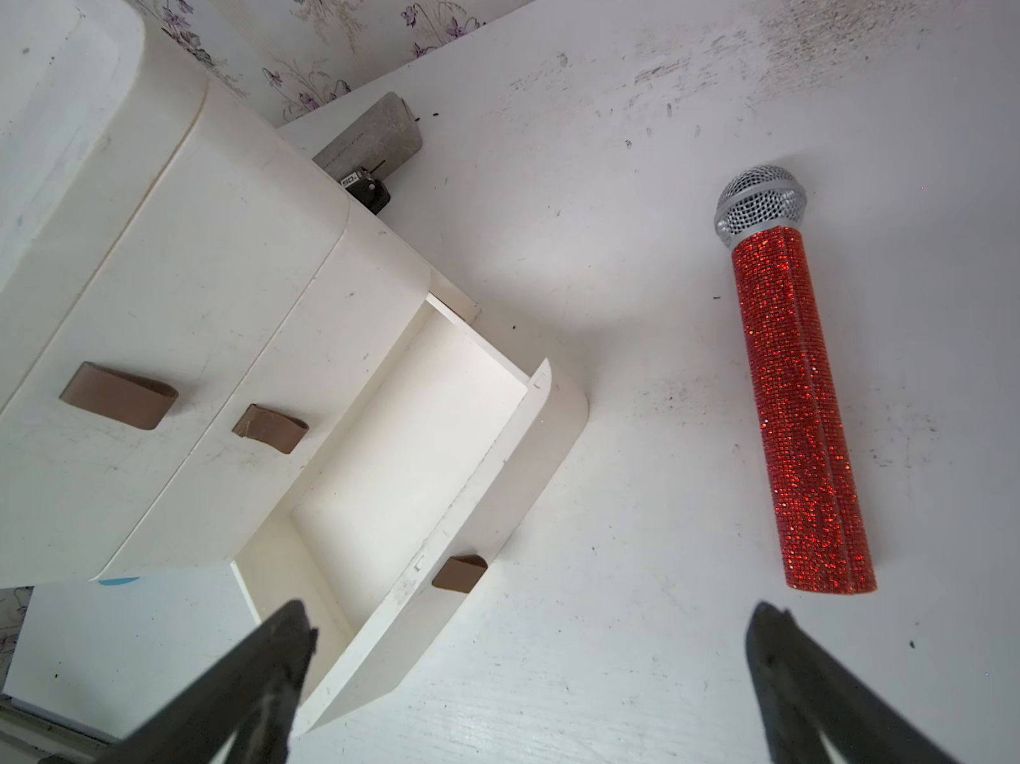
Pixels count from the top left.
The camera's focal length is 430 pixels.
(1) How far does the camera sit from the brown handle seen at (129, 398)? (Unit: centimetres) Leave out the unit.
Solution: 20.4
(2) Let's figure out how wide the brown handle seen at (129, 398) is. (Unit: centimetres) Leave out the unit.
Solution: 2.2
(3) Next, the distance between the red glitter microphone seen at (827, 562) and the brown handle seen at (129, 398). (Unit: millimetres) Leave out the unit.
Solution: 342
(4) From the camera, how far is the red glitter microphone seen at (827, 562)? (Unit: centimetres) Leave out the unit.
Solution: 20.9
